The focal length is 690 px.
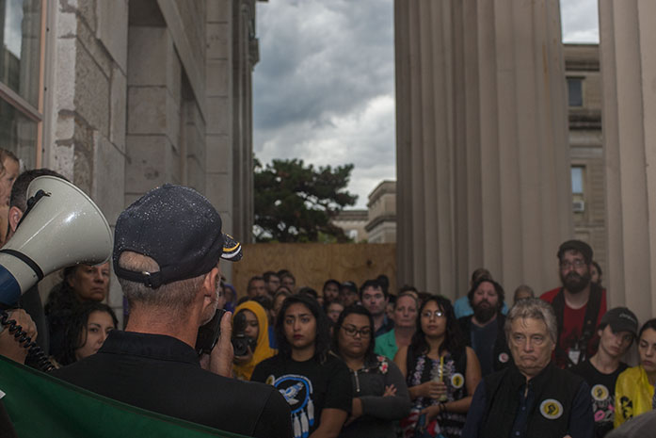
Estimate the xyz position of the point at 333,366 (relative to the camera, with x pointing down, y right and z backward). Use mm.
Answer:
(918, 35, -4281)

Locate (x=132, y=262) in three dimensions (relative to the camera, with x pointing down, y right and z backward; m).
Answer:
(0.10, -0.46, -1.62)

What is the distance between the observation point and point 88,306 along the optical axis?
3.80 m

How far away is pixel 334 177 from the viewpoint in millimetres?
49406

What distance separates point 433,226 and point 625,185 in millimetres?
9576

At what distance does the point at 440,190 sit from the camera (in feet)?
47.4

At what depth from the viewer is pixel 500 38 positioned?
10.3 meters

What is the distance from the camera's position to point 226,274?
45.7ft

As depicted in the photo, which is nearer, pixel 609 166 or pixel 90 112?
pixel 90 112

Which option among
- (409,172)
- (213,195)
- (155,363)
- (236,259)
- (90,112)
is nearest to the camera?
(155,363)

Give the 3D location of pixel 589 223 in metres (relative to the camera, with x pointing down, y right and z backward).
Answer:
(0.26, 14.61, -38.47)

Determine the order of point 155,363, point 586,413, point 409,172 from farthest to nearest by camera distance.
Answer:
1. point 409,172
2. point 586,413
3. point 155,363

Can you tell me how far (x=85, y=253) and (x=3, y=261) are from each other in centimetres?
26

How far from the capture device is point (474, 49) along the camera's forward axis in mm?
11727

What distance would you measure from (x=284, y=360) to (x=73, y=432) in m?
2.99

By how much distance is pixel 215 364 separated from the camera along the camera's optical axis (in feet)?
6.36

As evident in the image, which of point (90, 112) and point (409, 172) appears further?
point (409, 172)

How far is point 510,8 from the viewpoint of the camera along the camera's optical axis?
33.9 feet

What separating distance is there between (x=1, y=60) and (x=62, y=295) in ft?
4.29

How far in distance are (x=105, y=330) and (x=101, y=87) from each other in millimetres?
1843

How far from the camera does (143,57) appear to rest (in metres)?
7.37

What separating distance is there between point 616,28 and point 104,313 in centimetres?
449
